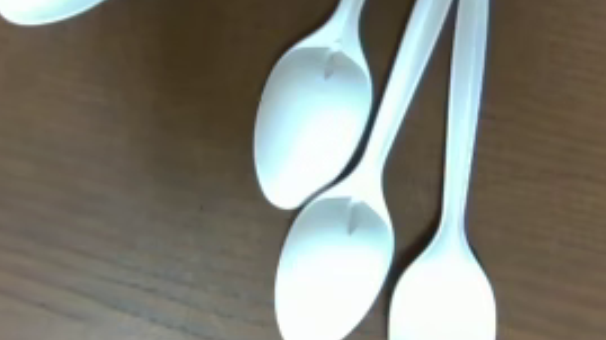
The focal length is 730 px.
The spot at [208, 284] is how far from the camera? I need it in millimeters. It's roughly 256 millimeters from the lens.
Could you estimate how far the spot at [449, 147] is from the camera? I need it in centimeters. The spot at [449, 147] sits about 26.4 centimeters away.
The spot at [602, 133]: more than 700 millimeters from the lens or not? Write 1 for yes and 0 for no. 0
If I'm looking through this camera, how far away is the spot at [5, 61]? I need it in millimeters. Close to 252 millimeters.
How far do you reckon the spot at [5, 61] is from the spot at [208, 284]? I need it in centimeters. About 10.5 centimeters, straight-line.
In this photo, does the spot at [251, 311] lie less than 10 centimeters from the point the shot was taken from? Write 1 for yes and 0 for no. 0
